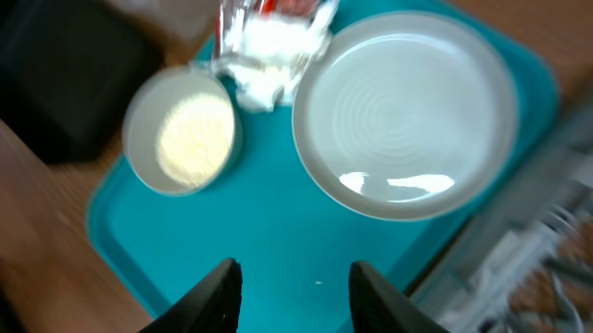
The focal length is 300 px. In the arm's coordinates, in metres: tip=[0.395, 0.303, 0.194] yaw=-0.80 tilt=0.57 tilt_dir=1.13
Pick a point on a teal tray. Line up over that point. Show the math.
Teal tray: at (262, 218)
Where the gripper would land: (340, 223)
Gap right in the picture ≈ -0.076 m
Gap up in the picture ≈ 0.002 m
Picture right, in the arm's axes = (cos(yaw), sin(yaw)) = (cos(-0.80), sin(-0.80)) = (0.697, -0.717)
Picture up, in the arm's axes = (-sin(yaw), cos(yaw)) = (0.717, 0.697)
Move = gap right × picture right + gap up × picture up = -0.076 × (0.697, -0.717) + 0.002 × (0.717, 0.697) = (-0.052, 0.056) m
Target = tip + move = (0.395, 0.303) + (-0.052, 0.056) = (0.343, 0.359) m
Distance to move = √((-0.052)² + 0.056²) = 0.076 m
Lined up before the move (within 0.02 m)? 0.076 ≥ 0.02, so no
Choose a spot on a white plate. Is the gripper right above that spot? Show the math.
White plate: at (404, 116)
Where the gripper would land: (340, 223)
Gap right in the picture ≈ 0.060 m
Gap up in the picture ≈ 0.099 m
Picture right, in the arm's axes = (cos(yaw), sin(yaw)) = (cos(-0.80), sin(-0.80)) = (0.697, -0.717)
Picture up, in the arm's axes = (-sin(yaw), cos(yaw)) = (0.717, 0.697)
Move = gap right × picture right + gap up × picture up = 0.060 × (0.697, -0.717) + 0.099 × (0.717, 0.697) = (0.113, 0.026) m
Target = tip + move = (0.395, 0.303) + (0.113, 0.026) = (0.508, 0.329) m
Distance to move = √(0.113² + 0.026²) = 0.116 m
Lined up (within 0.02 m)? 0.116 ≥ 0.02, so no
